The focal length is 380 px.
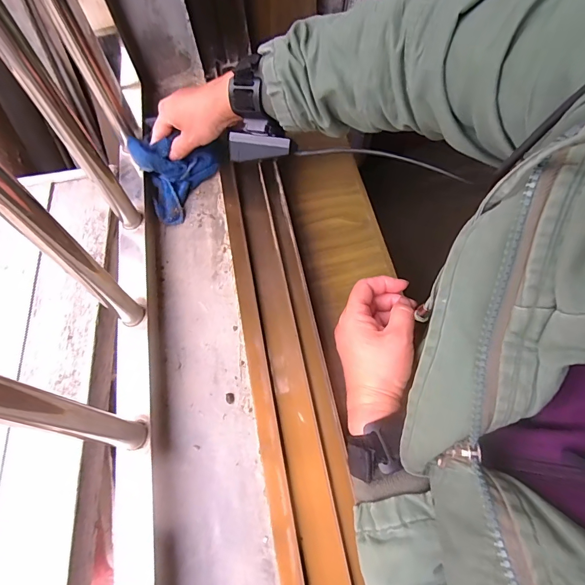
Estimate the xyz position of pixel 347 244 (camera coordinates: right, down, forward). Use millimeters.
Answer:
(62, -54, 431)

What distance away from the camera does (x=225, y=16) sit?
49.8 cm

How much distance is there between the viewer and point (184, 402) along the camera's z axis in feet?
1.208

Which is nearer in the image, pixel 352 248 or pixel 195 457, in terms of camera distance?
pixel 195 457

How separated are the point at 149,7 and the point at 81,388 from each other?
1.548 ft

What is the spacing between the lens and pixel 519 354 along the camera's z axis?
16.7cm

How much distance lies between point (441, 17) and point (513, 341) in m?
0.224

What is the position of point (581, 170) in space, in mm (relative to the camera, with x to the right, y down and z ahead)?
(109, -46, 144)

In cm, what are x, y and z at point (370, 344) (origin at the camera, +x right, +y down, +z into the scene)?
(6.1, 4.1, 30.0)

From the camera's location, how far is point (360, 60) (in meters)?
0.302

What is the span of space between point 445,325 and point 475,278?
0.096ft

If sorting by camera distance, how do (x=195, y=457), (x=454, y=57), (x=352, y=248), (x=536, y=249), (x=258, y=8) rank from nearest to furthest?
(x=536, y=249)
(x=454, y=57)
(x=195, y=457)
(x=352, y=248)
(x=258, y=8)

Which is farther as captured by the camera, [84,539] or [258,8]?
[258,8]

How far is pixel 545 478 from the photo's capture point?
0.181 metres

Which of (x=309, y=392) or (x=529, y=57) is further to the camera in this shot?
(x=309, y=392)

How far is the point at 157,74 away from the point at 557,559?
0.655 m

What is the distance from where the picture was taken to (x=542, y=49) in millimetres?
201

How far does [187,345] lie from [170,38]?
42.7 centimetres

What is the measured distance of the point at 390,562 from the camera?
237mm

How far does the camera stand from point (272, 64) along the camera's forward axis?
34.0 cm

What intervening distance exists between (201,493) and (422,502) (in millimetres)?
185

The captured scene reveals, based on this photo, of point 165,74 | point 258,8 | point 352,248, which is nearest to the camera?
point 352,248

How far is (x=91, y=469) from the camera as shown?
34.7cm
